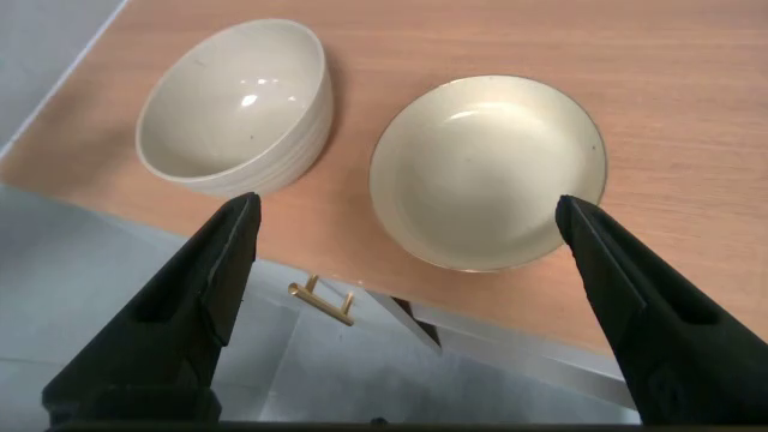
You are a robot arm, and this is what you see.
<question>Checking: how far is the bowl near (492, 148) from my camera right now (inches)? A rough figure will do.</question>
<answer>About 12 inches.</answer>
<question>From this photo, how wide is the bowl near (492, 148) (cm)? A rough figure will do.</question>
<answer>About 17 centimeters.</answer>
